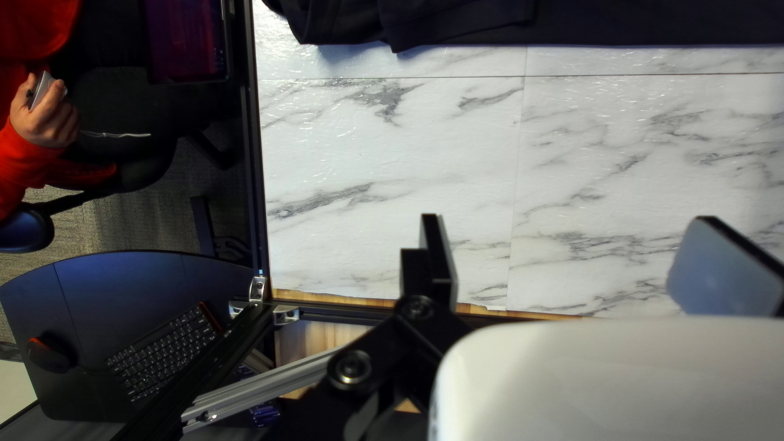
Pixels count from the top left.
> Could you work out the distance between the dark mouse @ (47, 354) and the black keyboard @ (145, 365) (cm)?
23.5 centimetres
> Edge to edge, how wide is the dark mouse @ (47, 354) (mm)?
67 millimetres
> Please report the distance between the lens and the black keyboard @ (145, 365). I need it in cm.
88.3 centimetres
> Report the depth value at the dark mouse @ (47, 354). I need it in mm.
922 millimetres
